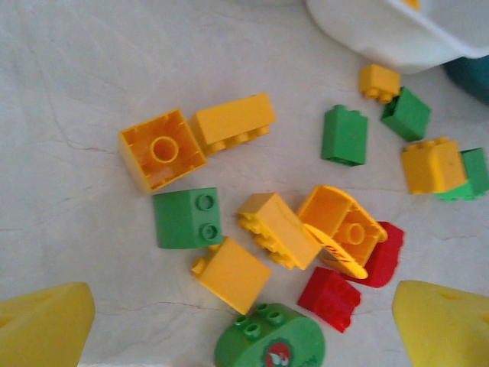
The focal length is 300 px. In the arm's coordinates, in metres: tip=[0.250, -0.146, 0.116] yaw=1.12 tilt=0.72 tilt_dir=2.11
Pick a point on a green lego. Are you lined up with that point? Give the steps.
Green lego: at (187, 215)
Going straight down, the gripper lands at: (171, 262)
Gap right in the image ≈ 0.003 m
Gap up in the image ≈ 0.027 m
Image right, in the arm's axes = (cos(yaw), sin(yaw)) = (cos(1.12), sin(1.12)) = (0.436, 0.900)
Image up, in the arm's axes = (-sin(yaw), cos(yaw)) = (-0.900, 0.436)
Move = gap right · image right + gap up · image up = 0.003 · (0.436, 0.900) + 0.027 · (-0.900, 0.436) = (-0.023, 0.014) m
Goal = tip + move = (0.250, -0.146) + (-0.023, 0.014) = (0.227, -0.132) m
Length of the move = √((-0.023)² + 0.014²) = 0.027 m
Lined up (within 0.02 m)? 0.027 ≥ 0.02, so no
